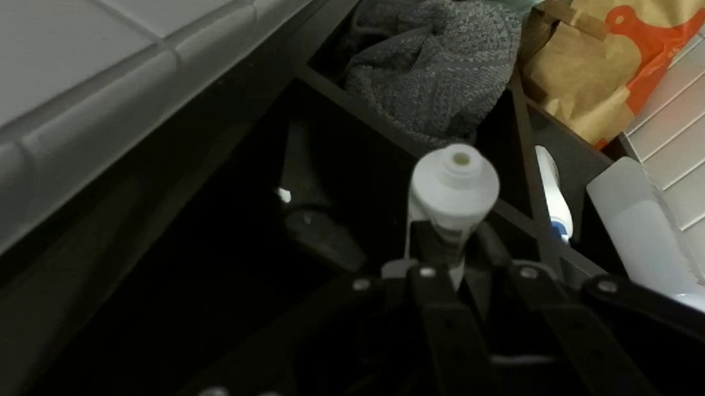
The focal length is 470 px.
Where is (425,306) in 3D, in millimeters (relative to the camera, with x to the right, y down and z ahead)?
(16, 24, 104)

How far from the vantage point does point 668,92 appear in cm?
66.4

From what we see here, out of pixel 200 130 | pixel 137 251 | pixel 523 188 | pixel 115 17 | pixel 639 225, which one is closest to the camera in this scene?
pixel 137 251

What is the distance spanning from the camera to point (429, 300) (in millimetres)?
109

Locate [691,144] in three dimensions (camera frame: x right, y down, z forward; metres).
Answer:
(0.418, -0.066, 0.566)

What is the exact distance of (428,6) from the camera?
49.2 cm

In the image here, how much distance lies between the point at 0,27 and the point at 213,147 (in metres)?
0.081

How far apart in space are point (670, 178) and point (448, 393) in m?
0.620

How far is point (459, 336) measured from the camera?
0.093m

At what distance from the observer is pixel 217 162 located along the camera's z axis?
20.1cm

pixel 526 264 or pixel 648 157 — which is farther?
pixel 648 157

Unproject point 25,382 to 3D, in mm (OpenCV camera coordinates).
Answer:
(-78, 44, 114)

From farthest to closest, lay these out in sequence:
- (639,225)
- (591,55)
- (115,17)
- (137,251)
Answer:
(591,55), (639,225), (115,17), (137,251)

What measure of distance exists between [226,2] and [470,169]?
0.521 feet

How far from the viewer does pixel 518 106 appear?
49.0cm

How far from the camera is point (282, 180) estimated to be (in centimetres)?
32.8

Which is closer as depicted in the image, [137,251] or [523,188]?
[137,251]

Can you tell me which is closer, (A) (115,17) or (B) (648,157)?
(A) (115,17)

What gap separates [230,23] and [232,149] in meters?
0.065

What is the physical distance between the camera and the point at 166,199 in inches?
6.79

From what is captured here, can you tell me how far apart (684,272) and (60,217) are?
455mm

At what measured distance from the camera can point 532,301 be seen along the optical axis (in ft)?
0.362

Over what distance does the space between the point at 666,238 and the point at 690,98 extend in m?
0.297
